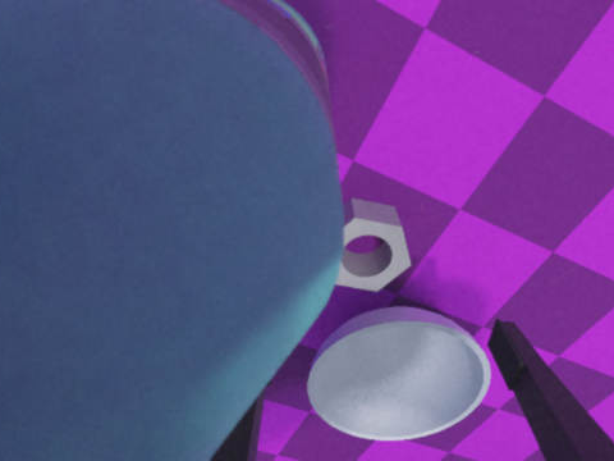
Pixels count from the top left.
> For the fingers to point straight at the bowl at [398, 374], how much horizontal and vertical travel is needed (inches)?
right: 0.9, then down: 3.4
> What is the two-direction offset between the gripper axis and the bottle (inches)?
left: 1.3, then up: 3.0
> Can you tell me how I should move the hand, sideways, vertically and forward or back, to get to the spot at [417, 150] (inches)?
right: 0.7, then up: 1.5, then forward: 2.2
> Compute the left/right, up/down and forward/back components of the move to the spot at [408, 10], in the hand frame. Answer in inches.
right: 0.3, then up: 3.3, then forward: 2.2
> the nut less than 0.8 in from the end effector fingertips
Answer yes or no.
no
